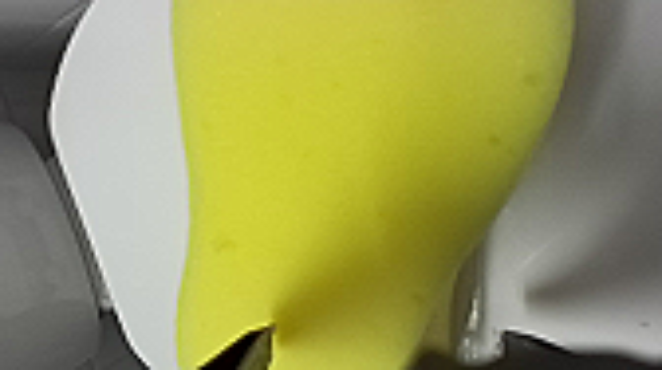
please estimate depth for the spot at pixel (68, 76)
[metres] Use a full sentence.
From the lens, the spot at pixel (68, 76) is about 0.279 m away.
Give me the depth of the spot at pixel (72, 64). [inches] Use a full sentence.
The camera is separated from the spot at pixel (72, 64) by 10.7 in.
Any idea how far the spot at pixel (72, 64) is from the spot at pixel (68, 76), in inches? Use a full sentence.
The segment joining the spot at pixel (72, 64) and the spot at pixel (68, 76) has a length of 0.5 in.
